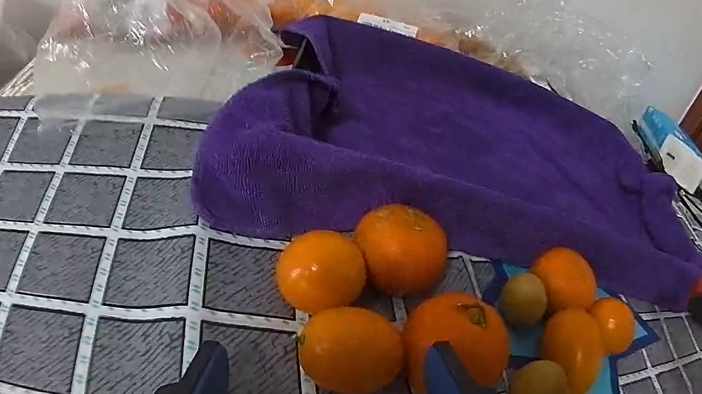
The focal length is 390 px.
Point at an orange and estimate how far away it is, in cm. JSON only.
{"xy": [350, 348], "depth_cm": 12.2}
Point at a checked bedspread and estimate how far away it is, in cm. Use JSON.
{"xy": [17, 253], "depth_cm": 13.4}
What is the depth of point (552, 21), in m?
0.35
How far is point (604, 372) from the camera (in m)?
0.16
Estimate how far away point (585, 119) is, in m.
0.32
